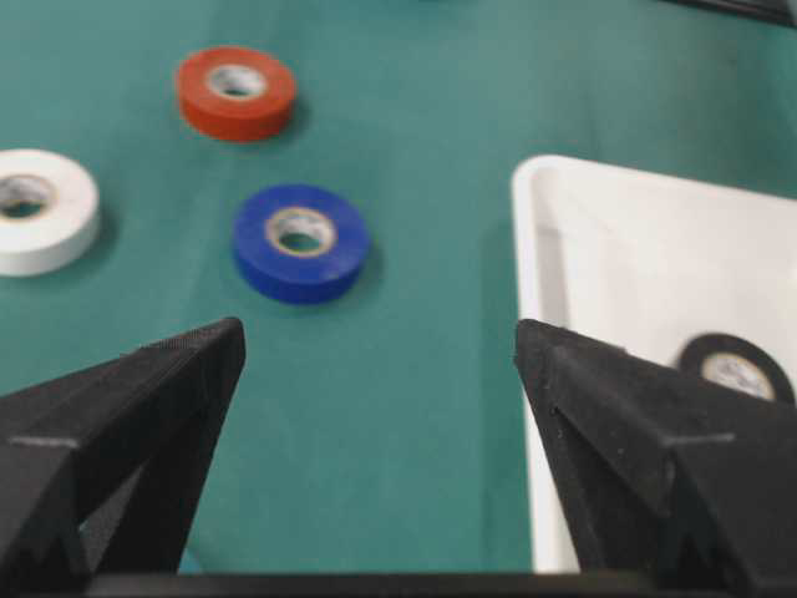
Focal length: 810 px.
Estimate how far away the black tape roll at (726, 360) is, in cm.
42.4
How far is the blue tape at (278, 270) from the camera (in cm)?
43.8
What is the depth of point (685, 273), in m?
0.502
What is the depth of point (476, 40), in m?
0.629
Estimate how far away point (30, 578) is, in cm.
8.0
